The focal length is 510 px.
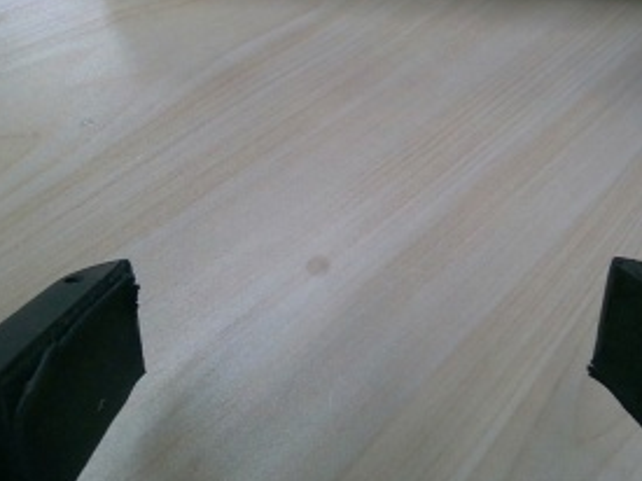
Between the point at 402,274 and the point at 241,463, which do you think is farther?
the point at 402,274

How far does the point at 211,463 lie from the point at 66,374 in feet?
0.184

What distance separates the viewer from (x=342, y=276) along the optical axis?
0.140 meters

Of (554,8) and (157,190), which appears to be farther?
(554,8)

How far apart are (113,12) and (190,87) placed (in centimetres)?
4.3

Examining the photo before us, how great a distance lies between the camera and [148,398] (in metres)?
0.118

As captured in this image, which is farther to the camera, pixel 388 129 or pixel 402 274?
pixel 388 129

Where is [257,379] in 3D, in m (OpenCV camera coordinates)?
(-0.015, 0.034, 0.123)

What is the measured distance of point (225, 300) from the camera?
0.433ft

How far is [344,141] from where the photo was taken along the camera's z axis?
16.1cm

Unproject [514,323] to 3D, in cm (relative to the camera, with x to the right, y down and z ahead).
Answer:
(5.4, 2.3, 14.0)

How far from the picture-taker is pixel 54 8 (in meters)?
0.172

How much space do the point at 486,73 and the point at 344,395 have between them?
129 millimetres

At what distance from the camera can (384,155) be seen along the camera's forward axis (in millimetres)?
161

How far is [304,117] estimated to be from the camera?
0.538 feet

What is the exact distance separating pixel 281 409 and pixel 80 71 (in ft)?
0.403

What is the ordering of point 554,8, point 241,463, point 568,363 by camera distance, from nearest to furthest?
1. point 241,463
2. point 568,363
3. point 554,8

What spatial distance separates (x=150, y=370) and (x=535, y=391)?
0.098 m

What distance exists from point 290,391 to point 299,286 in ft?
0.092

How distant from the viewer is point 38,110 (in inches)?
5.96

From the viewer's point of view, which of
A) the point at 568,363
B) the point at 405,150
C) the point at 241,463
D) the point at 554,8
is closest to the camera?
the point at 241,463

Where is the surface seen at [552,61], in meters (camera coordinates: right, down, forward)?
(0.088, -0.068, 0.193)

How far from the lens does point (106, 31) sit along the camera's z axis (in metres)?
0.170
